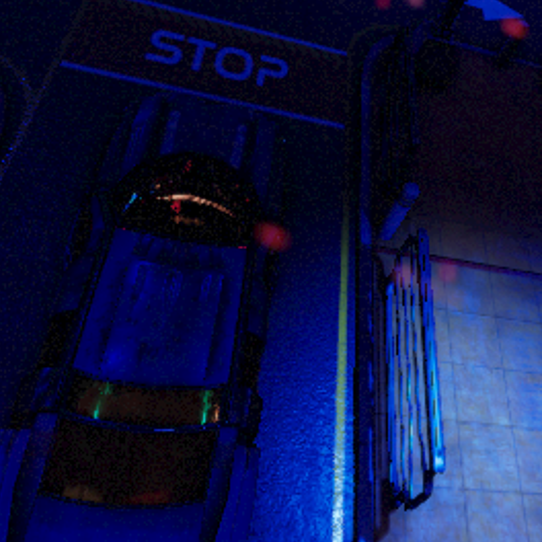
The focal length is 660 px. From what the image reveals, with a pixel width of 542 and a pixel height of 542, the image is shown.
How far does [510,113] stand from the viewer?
1091 centimetres

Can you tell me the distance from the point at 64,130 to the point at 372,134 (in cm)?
426

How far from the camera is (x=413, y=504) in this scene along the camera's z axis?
672 cm

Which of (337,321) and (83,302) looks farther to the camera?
(337,321)

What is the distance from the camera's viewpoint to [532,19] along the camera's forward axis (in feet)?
42.8

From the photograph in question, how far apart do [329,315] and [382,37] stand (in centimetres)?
552

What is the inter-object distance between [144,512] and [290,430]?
2235 millimetres

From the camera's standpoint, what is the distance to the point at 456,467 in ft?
25.2

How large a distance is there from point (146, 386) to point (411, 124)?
4.68m

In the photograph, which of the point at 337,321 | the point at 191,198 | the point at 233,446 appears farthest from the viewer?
the point at 337,321

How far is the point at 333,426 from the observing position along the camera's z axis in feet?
25.8

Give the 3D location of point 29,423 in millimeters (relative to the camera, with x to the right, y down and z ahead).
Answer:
(-1765, 1070, 6000)

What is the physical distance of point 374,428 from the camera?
772 cm

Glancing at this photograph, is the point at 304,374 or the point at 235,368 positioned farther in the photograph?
the point at 304,374

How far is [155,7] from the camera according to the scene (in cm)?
1057

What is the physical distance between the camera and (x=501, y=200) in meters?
9.80

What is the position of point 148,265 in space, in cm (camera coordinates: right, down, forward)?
(-100, -11, 618)

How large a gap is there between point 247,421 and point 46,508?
1512 millimetres

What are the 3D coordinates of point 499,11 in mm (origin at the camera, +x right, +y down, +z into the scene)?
(4914, -5581, 12891)

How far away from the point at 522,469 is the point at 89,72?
7644 millimetres

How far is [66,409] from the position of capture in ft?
19.3

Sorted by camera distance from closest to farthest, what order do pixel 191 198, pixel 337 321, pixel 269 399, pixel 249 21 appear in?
pixel 191 198 < pixel 269 399 < pixel 337 321 < pixel 249 21

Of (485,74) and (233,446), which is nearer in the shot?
(233,446)
